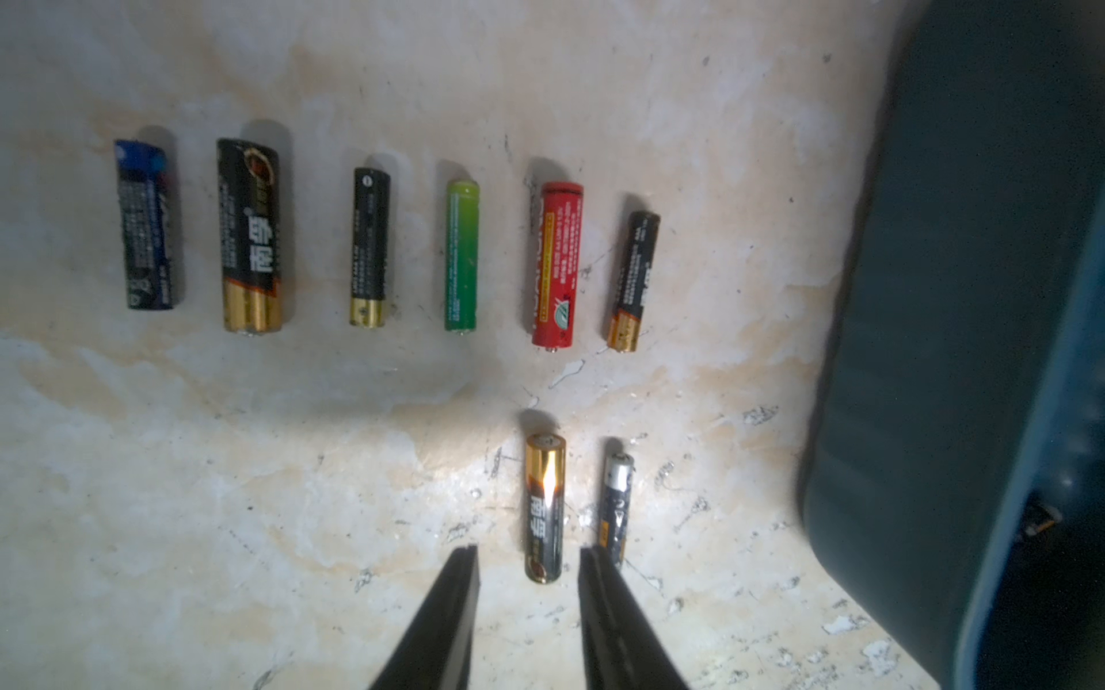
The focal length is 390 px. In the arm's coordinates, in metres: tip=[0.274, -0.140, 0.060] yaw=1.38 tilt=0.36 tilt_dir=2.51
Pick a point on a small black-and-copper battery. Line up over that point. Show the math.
Small black-and-copper battery: at (547, 449)
Spot straight below the gripper: (520, 481)
Offset right in the picture ≈ 0.009 m
Offset up in the picture ≈ 0.013 m
Picture right, in the arm's axes = (cos(yaw), sin(yaw)) = (cos(1.38), sin(1.38)) = (0.190, 0.982)
Picture up, in the arm's axes = (-sin(yaw), cos(yaw)) = (-0.982, 0.190)
Move = offset right × picture right + offset up × picture up = 0.009 × (0.190, 0.982) + 0.013 × (-0.982, 0.190) = (-0.011, 0.011) m
New position = tip + move = (0.274, -0.140) + (-0.011, 0.011) = (0.263, -0.129) m
Distance to move = √((-0.011)² + 0.011²) = 0.016 m
Lined up to begin with (within 0.02 m)? 0.016 < 0.02, so yes
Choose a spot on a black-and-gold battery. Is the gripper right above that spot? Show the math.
Black-and-gold battery: at (635, 274)
Spot straight below the gripper: (520, 481)
Offset right in the picture ≈ 0.038 m
Offset up in the picture ≈ 0.067 m
Picture right, in the arm's axes = (cos(yaw), sin(yaw)) = (cos(1.38), sin(1.38)) = (0.190, 0.982)
Picture up, in the arm's axes = (-sin(yaw), cos(yaw)) = (-0.982, 0.190)
Move = offset right × picture right + offset up × picture up = 0.038 × (0.190, 0.982) + 0.067 × (-0.982, 0.190) = (-0.059, 0.050) m
New position = tip + move = (0.274, -0.140) + (-0.059, 0.050) = (0.215, -0.090) m
Distance to move = √((-0.059)² + 0.050²) = 0.077 m
Lined up (within 0.02 m)? 0.077 ≥ 0.02, so no
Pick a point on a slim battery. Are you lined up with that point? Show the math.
Slim battery: at (140, 159)
Spot straight below the gripper: (520, 481)
Offset right in the picture ≈ -0.101 m
Offset up in the picture ≈ 0.096 m
Picture right, in the arm's axes = (cos(yaw), sin(yaw)) = (cos(1.38), sin(1.38)) = (0.190, 0.982)
Picture up, in the arm's axes = (-sin(yaw), cos(yaw)) = (-0.982, 0.190)
Move = offset right × picture right + offset up × picture up = -0.101 × (0.190, 0.982) + 0.096 × (-0.982, 0.190) = (-0.113, -0.081) m
New position = tip + move = (0.274, -0.140) + (-0.113, -0.081) = (0.161, -0.221) m
Distance to move = √((-0.113)² + (-0.081)²) = 0.139 m
Lined up (within 0.02 m)? 0.139 ≥ 0.02, so no
